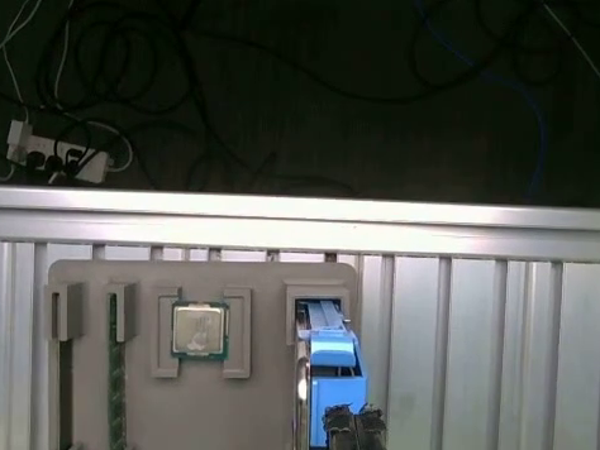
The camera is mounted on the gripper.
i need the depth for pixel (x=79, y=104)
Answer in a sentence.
From the viewpoint of this photo, pixel (x=79, y=104) is 1157 millimetres away.
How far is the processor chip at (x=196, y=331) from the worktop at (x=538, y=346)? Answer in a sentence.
Between the processor chip at (x=196, y=331) and the worktop at (x=538, y=346), the distance is 234 millimetres.
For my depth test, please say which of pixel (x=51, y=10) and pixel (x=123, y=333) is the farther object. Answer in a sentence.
Of pixel (x=51, y=10) and pixel (x=123, y=333), the one with the larger depth is pixel (x=51, y=10).
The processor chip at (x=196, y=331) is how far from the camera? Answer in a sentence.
From the look of it, the processor chip at (x=196, y=331) is 321 millimetres from the camera.
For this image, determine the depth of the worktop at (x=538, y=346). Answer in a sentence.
From the look of it, the worktop at (x=538, y=346) is 341 millimetres from the camera.
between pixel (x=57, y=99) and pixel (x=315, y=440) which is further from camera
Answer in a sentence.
Between pixel (x=57, y=99) and pixel (x=315, y=440), the greater distance from the camera belongs to pixel (x=57, y=99).
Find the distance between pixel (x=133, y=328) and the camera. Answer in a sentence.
Pixel (x=133, y=328) appears at a camera distance of 325 millimetres.
